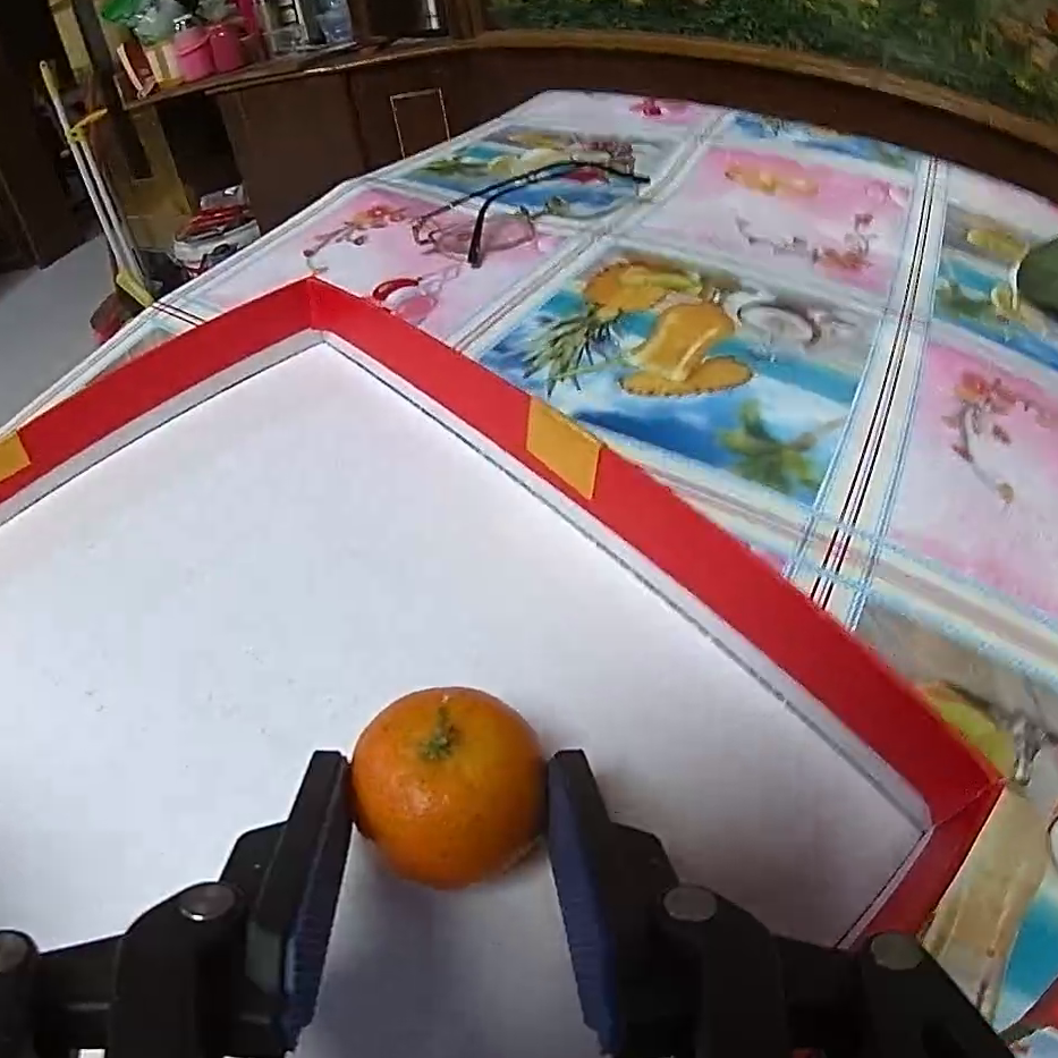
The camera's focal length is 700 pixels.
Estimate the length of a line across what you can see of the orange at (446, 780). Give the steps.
Real size ≈ 3.4 cm
Opposite edges: (443, 687), (451, 888)
Size in the image = √((451 − 443)² + (888 − 687)²) = 201 px
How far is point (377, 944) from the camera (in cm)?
11.7
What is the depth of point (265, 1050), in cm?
6.1
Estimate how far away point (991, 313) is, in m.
0.220
